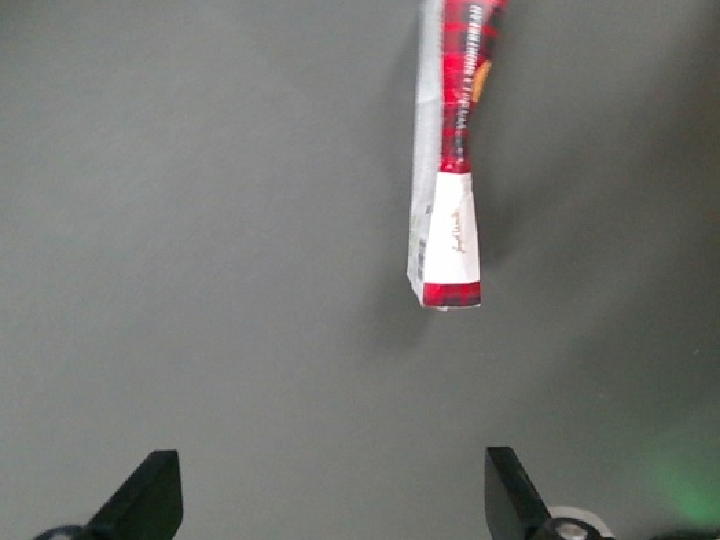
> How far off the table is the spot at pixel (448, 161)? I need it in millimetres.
109mm
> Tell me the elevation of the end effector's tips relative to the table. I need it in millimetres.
297mm
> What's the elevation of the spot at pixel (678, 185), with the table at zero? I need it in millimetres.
0mm
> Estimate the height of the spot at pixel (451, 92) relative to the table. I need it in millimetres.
108mm
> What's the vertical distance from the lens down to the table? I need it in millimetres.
443mm
